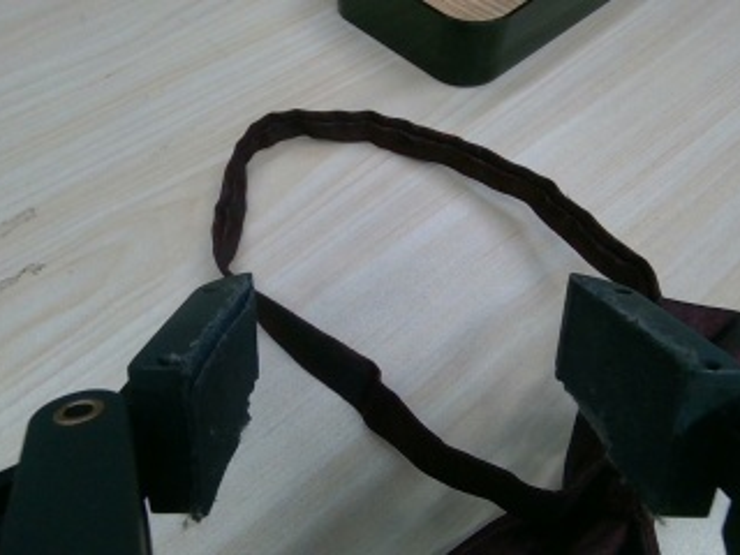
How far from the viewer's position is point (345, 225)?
182mm

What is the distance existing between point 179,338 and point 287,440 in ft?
0.267

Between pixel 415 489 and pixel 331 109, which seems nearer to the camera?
pixel 415 489

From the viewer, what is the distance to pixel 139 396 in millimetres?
66

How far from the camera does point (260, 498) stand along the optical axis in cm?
13.7

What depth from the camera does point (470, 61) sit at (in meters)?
0.206

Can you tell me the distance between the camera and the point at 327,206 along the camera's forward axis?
0.187m

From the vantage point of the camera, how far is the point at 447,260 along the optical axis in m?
0.174

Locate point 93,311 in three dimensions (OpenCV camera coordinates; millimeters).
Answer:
(-93, 11, 167)

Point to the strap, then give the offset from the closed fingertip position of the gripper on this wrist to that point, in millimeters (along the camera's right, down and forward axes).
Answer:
(373, 391), offset (-8, 26, 33)

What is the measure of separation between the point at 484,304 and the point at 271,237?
0.256ft

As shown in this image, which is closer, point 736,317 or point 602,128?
point 736,317

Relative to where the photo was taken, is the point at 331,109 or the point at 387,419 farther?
the point at 331,109

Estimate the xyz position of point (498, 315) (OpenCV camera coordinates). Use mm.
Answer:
(41, 12, 163)

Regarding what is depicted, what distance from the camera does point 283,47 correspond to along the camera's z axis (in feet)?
0.772

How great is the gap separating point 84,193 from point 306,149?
8.8 cm

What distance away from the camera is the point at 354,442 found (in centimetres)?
14.3

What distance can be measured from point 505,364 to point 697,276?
0.245 ft
